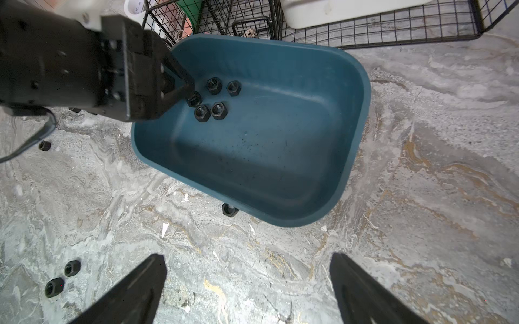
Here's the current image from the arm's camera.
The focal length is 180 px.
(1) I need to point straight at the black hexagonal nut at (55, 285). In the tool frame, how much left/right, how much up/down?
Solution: left 29.2 centimeters and down 19.0 centimeters
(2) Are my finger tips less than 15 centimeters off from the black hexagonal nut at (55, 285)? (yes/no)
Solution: no
